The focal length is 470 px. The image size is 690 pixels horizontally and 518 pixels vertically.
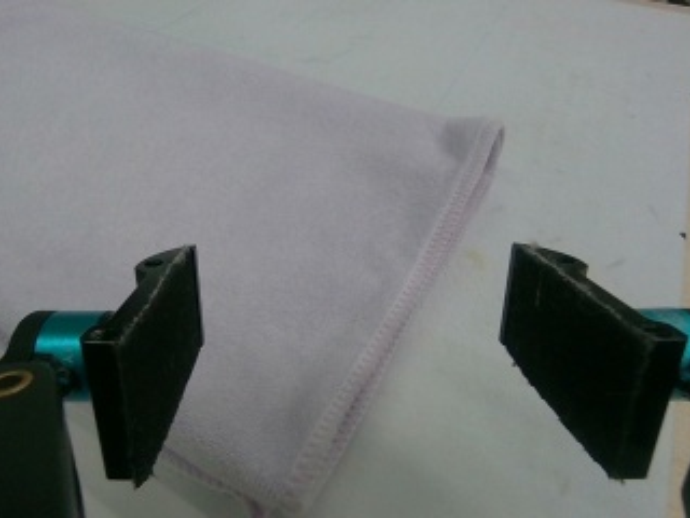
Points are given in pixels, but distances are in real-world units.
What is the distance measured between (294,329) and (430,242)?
0.224 ft

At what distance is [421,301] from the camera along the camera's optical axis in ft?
0.575

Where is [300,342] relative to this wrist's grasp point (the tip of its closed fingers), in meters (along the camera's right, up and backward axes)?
(-0.014, -0.020, -0.048)

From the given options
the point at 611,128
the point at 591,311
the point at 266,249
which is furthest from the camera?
the point at 611,128

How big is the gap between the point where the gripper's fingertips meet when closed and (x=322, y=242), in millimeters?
81

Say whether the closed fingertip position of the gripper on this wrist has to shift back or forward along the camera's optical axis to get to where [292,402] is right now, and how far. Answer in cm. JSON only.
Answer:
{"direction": "forward", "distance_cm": 3.3}

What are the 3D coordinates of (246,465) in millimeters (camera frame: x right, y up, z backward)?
(-28, -60, -133)

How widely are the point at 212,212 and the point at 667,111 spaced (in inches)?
9.94

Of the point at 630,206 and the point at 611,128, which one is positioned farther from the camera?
the point at 611,128

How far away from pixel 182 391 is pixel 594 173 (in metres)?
0.216

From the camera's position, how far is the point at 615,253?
7.78 inches

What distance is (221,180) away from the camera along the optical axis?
0.214 m

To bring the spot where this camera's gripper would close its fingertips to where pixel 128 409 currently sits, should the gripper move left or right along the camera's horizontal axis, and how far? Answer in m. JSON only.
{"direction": "left", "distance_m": 0.031}

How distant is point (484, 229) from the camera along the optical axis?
0.202m

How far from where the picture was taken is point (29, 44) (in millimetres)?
303

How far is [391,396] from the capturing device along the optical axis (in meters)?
0.150

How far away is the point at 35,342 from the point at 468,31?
0.337 meters

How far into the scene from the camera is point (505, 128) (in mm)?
253

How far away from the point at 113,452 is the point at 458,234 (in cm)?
16.0

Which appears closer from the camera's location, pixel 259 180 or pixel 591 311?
pixel 591 311

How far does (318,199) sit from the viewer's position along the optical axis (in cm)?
20.9

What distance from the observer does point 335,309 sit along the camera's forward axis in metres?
0.171

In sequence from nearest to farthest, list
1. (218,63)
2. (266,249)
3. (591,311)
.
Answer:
(591,311)
(266,249)
(218,63)

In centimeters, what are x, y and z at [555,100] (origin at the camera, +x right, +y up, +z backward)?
(11.7, 8.9, -27.4)

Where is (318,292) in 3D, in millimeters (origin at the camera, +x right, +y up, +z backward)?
(-10, -13, -175)

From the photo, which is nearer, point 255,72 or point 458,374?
point 458,374
